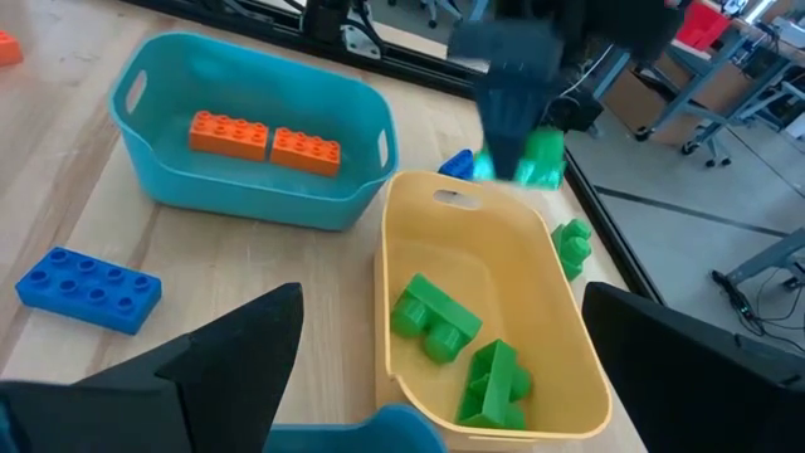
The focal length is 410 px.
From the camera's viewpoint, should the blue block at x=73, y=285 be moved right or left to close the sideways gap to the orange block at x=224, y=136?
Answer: right
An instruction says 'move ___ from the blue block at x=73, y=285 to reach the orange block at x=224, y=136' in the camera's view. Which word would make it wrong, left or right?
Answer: left
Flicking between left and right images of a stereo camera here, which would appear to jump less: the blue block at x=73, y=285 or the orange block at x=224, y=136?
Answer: the orange block
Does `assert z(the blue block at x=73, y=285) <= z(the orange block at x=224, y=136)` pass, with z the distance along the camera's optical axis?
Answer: yes
